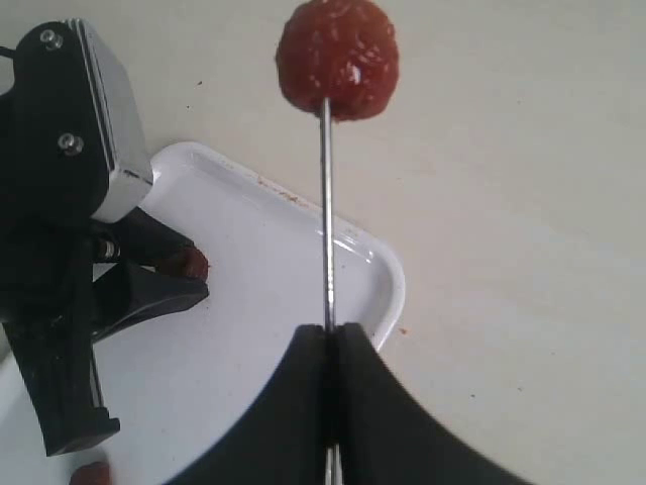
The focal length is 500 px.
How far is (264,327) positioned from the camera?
275 mm

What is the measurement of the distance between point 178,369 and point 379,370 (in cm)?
21.7

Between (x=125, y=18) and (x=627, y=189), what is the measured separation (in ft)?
1.272

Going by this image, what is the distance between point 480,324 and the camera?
0.244m

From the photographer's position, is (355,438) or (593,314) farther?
(593,314)

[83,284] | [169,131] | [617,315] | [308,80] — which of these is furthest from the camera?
[169,131]

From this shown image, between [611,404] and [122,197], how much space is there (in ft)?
0.705

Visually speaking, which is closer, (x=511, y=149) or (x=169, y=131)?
(x=511, y=149)

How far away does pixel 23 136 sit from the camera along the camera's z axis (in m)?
0.157

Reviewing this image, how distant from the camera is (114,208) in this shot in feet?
0.535

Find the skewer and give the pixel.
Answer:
[325, 202]

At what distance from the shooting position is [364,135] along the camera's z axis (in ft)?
0.993

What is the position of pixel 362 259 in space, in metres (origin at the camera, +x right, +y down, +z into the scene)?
(0.023, 0.020, 0.271)

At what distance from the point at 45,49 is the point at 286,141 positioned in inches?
6.97

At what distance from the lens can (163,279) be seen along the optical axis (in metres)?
0.243

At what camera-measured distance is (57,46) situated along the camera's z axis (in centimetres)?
15.3

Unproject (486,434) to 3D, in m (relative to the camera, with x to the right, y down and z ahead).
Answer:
(0.074, 0.096, 0.227)

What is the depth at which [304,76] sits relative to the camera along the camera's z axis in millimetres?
101
